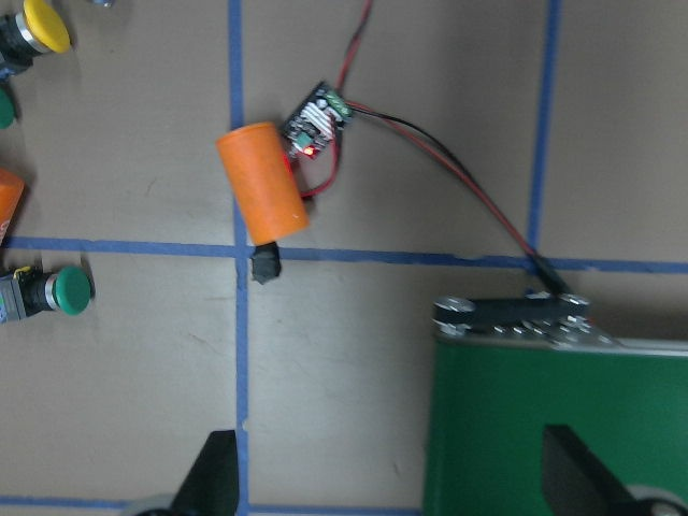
How far must you still advance to be level with the yellow button at pixel column 44, row 22?
Answer: ~21.0 cm
In the direction the gripper is pointing, how far off is the orange plastic cylinder at pixel column 252, row 155?
Answer: ~20.7 cm
fingertips to the green button at pixel column 72, row 285 under 60 cm?
Answer: Yes
Before approaching the yellow button at pixel column 44, row 22, how far must I move horizontally and vertically to be lined up?
Answer: 22.6 cm left; 20.2 cm up
how far left right up down to get on the orange plastic cylinder at pixel column 252, row 155
Answer: 8.1 cm left; 10.9 cm up
